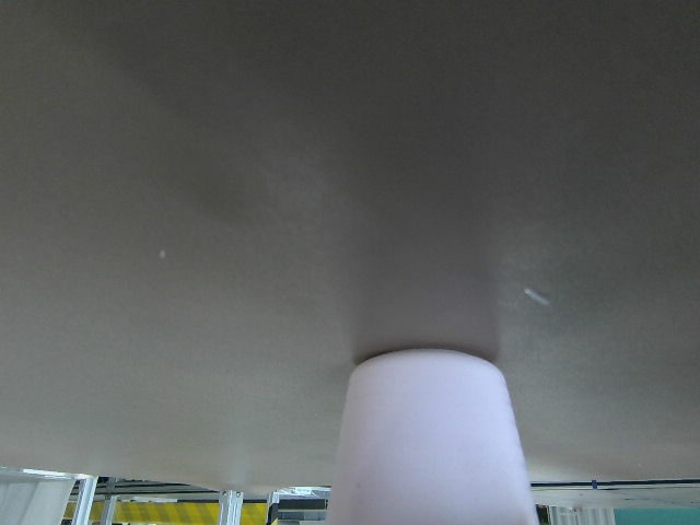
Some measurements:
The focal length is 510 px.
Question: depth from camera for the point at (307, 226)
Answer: 0.107 m.

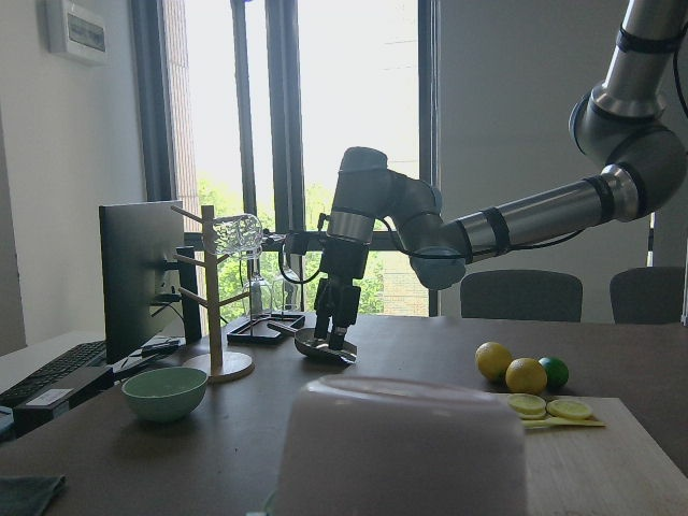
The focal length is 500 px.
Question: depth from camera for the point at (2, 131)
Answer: 2.133 m.

